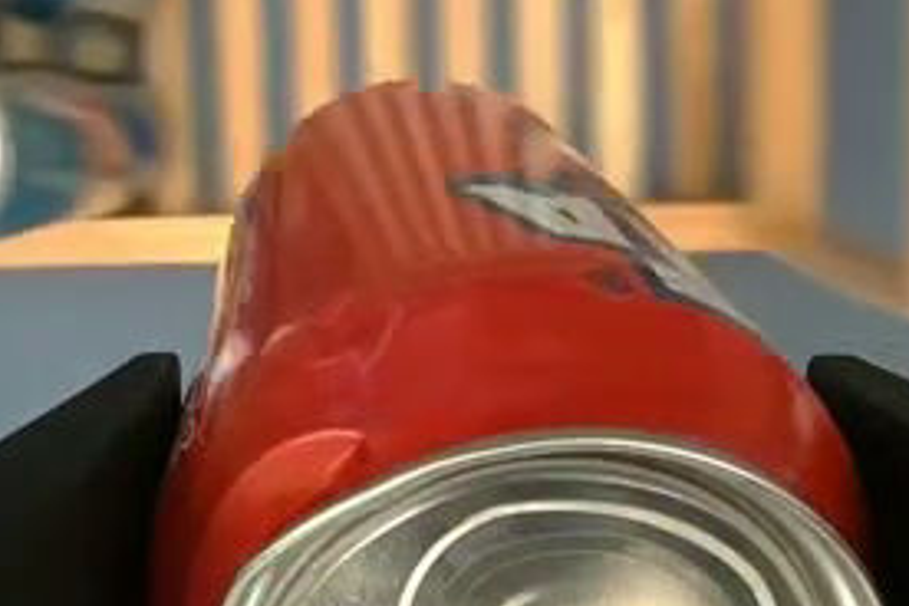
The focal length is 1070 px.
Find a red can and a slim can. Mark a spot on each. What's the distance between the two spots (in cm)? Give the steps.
Red can: pixel (462, 304), depth ≈ 8.1 cm
Slim can: pixel (512, 594), depth ≈ 7.7 cm
Difference in the image plane ≈ 2.1 cm
Depth difference = 8.1 - 7.7 = 0.4 cm
Straight-line distance = sqrt(difference in the image plane^2 + depth difference^2) = sqrt(2.1^2 + 0.4^2) = 2.1 cm
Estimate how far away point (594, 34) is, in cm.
38.7
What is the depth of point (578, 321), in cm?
8.0
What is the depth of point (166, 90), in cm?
39.5
